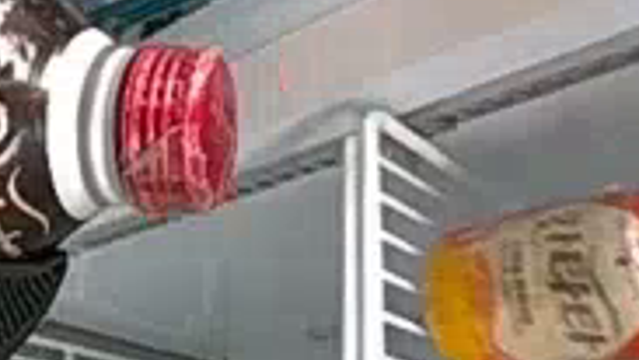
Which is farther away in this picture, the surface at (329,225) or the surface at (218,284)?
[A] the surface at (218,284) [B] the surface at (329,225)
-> A
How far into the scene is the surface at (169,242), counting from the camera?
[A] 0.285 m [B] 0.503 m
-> B
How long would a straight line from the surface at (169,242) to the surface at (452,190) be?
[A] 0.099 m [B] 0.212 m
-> B
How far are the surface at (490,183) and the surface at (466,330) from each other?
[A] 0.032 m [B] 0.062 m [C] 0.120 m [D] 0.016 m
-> C
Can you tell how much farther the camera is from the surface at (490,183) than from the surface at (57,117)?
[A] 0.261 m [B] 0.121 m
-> A
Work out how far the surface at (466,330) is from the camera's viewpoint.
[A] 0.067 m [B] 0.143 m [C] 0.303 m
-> C
